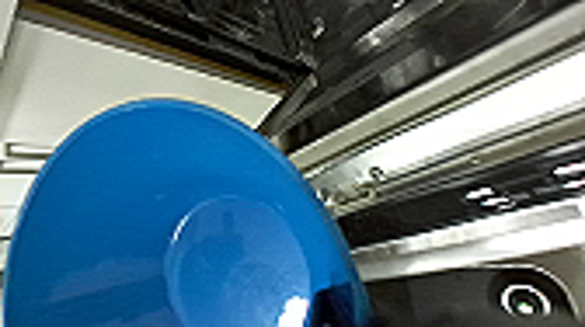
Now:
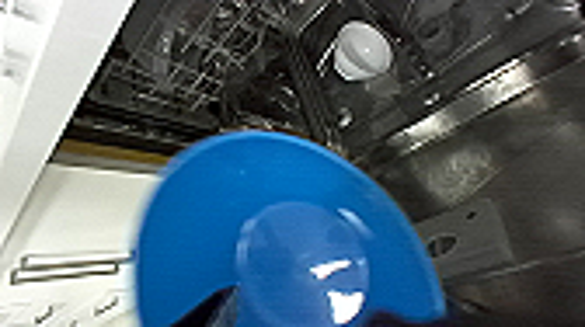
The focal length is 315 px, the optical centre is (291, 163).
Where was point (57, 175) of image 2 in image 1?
[31, 32]
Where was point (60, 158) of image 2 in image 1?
[33, 15]
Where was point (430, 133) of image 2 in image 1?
[391, 34]
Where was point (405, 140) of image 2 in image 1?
[370, 44]
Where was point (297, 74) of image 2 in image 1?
out of view
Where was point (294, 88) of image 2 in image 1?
out of view
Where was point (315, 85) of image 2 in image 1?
out of view
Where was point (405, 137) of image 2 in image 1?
[370, 40]
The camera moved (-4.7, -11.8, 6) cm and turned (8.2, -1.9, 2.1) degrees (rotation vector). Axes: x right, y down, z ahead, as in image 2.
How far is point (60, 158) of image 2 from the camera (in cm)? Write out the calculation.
Match in image 1: (33, 15)
Lens distortion: small
Without the rotation = (33, 15) rotated by (-8.2, 1.9, -2.1) degrees = (58, 78)
Shift in y = 78 - 158 = -80 px
Pixels from centre = 78 - 163 = -85 px
Depth = (focal length * move down - pixels from centre * move ahead) / shift = (315 * (-11.8) - (-85) * 6) / (-80) = (-3717 - (-510)) / (-80) = -3207 / (-80) = 40.1 cm
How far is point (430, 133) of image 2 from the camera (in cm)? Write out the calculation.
Match in image 1: (391, 34)
Lens distortion: small
Without the rotation = (391, 34) rotated by (-8.2, 1.9, -2.1) degrees = (394, 79)
Shift in y = 79 - 133 = -54 px
Pixels from centre = 79 - 163 = -84 px
Depth = (focal length * move down - pixels from centre * move ahead) / shift = (315 * (-11.8) - (-84) * 6) / (-54) = (-3717 - (-504)) / (-54) = -3213 / (-54) = 59.5 cm
